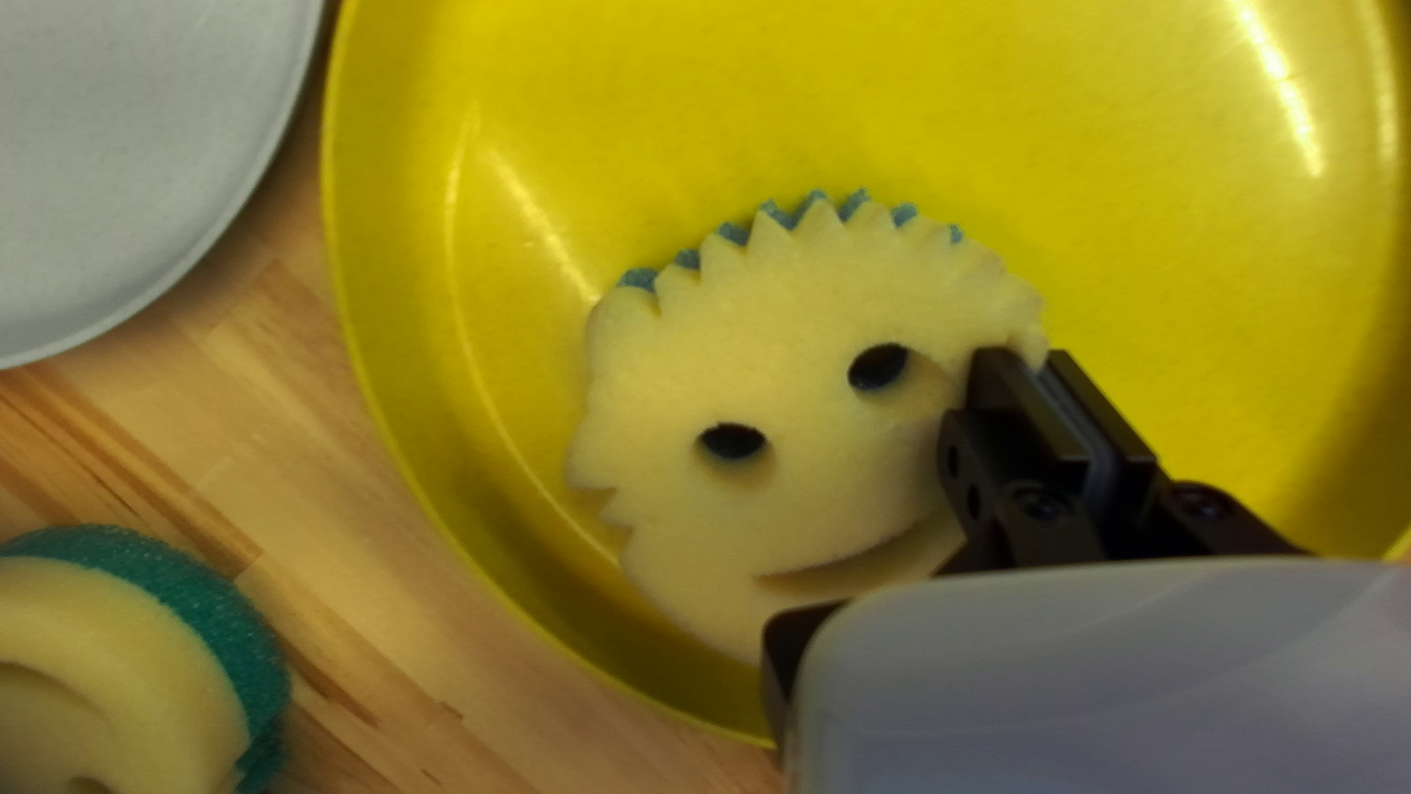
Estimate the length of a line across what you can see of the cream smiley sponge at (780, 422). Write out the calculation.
Real span ≈ 9.9 cm
Endpoints: (602, 513), (1035, 292)
Span in pixels = √((1035 − 602)² + (513 − 292)²) = 486 px
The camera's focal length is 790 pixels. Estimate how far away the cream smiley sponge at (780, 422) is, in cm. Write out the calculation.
Depth = focal length × real span ÷ span in pixels = 790 × 9.9 ÷ 486 = 16.1 cm
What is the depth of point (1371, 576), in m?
0.078
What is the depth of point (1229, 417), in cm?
18.8
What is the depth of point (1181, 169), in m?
0.172
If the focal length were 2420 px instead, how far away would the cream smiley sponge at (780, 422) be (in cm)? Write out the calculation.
Depth = focal length × real span ÷ span in pixels = 2420 × 9.9 ÷ 486 = 49.3 cm
